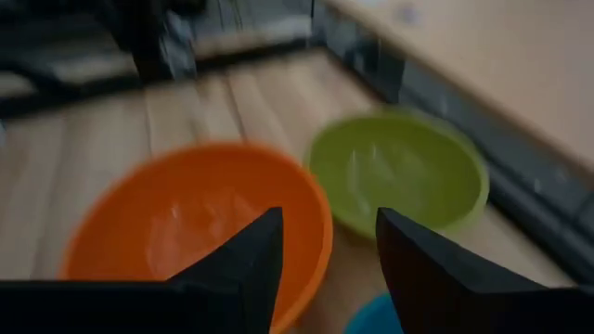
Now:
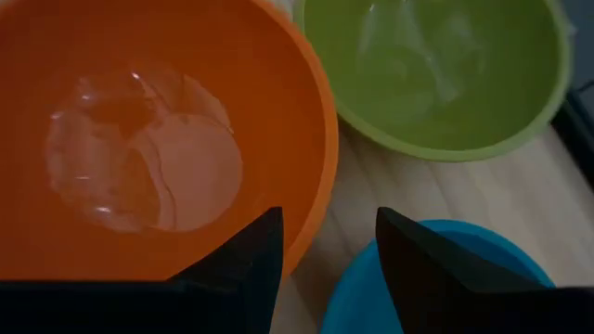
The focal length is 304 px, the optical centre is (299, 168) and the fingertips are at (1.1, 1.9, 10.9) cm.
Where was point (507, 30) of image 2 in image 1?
[443, 159]
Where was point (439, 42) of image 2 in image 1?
[402, 171]
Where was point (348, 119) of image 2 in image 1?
[345, 220]
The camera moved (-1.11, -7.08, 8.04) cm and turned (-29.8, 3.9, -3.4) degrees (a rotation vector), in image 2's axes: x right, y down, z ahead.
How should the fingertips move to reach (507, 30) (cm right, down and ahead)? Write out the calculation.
In image 1: (443, 159)
Lens distortion: small
Corrected for the turn = (443, 159) rotated by (29.8, -3.9, 3.4) degrees = (444, -5)
Disparity in x = 444 - 507 = -63 px
Pixels from centre = 444 - 299 = 145 px
Depth = (focal length × move right - pixels from centre × move ahead) / disparity = (304 × (-1.11) - 145 × 8.04) / (-63) = (-337.44 - 1165.8) / (-63) = -1503.24 / (-63) = 23.9 cm
Right of the camera ≈ 16.6 cm
Down from the camera ≈ -11.1 cm
From the fingertips = (right, down, depth) - fingertips = (16.6, -11.1, 23.9) - (1.1, 1.9, 10.9) = (15.5, -13.0, 13.0) cm
Is that point where the fingertips would close? no
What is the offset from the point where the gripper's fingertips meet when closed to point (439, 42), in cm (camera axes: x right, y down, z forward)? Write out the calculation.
In image 1: (402, 171)
Lens distortion: small
Corrected for the turn = (402, 171) rotated by (29.8, -3.9, 3.4) degrees = (396, 7)
Disparity in x = 396 - 439 = -43 px
Pixels from centre = 396 - 299 = 97 px
Depth = (focal length × move right - pixels from centre × move ahead) / disparity = (304 × (-1.11) - 97 × 8.04) / (-43) = (-337.44 - 779.88) / (-43) = -1117.32 / (-43) = 26.0 cm
Right of the camera ≈ 12.1 cm
Down from the camera ≈ -10.9 cm
From the fingertips = (right, down, depth) - fingertips = (12.1, -10.9, 26.0) - (1.1, 1.9, 10.9) = (11.0, -12.8, 15.1) cm
Is that point where the fingertips would close? no
